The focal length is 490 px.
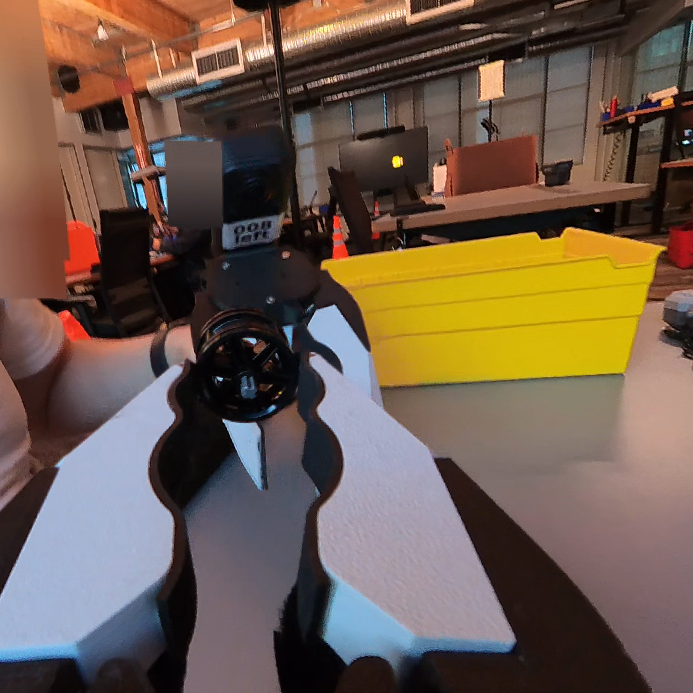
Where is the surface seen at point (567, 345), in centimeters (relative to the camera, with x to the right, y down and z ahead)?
(17.8, 0.4, 45.1)

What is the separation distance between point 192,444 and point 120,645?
297 millimetres

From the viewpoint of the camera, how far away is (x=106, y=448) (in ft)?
0.292

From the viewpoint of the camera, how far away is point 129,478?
0.268ft

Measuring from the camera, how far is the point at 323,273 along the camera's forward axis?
1.073 ft

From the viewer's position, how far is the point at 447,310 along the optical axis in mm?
443

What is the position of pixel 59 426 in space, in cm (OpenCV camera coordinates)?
(-28.3, 8.0, 43.0)

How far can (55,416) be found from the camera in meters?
0.427

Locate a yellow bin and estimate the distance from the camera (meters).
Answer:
[489, 314], 0.443 meters

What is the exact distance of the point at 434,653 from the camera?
0.201 ft

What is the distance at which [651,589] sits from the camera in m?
0.222

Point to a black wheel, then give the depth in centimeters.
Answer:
(244, 377), 13.8 centimeters

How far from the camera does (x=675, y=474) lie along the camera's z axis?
308 millimetres
